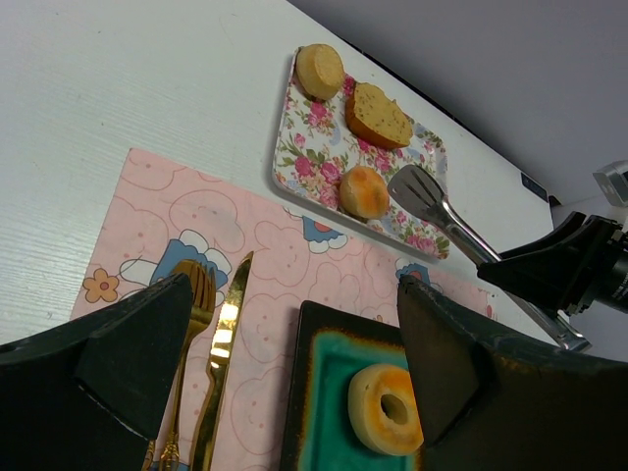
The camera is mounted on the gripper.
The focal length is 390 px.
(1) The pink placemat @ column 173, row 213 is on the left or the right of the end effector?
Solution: It's left for the pink placemat @ column 173, row 213.
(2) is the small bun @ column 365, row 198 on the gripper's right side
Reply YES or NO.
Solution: YES
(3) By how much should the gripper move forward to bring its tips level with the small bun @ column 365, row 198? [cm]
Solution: Around 23.8 centimetres forward.
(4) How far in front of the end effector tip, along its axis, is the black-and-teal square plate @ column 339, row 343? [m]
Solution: 0.086 metres in the pointing direction.
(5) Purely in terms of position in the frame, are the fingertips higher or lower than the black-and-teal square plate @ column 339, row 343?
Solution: The fingertips are higher in the frame.
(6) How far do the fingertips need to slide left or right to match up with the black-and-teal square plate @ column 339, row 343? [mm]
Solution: 38 millimetres to the right, more or less.
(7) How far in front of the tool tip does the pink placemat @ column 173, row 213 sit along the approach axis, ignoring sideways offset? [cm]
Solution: 15.6 centimetres or so.
